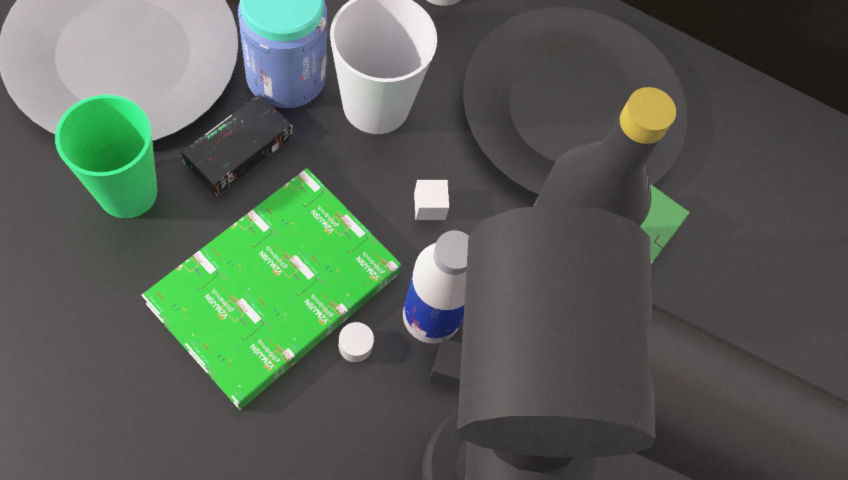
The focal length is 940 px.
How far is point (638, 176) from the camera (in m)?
0.63
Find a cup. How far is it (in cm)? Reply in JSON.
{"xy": [383, 54], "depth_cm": 87.9}
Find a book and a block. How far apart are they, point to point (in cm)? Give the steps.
Book: at (272, 287), depth ≈ 79.4 cm
Block: at (448, 364), depth ≈ 77.6 cm
Offset in the image plane ≈ 16.1 cm
Depth offset = 79.4 - 77.6 = 1.8 cm
Distance = sqrt(offset in the image plane^2 + depth offset^2) = sqrt(16.1^2 + 1.8^2) = 16.2 cm
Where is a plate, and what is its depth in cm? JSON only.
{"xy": [118, 56], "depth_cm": 88.6}
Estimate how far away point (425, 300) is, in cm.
72.7
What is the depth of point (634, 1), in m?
1.32
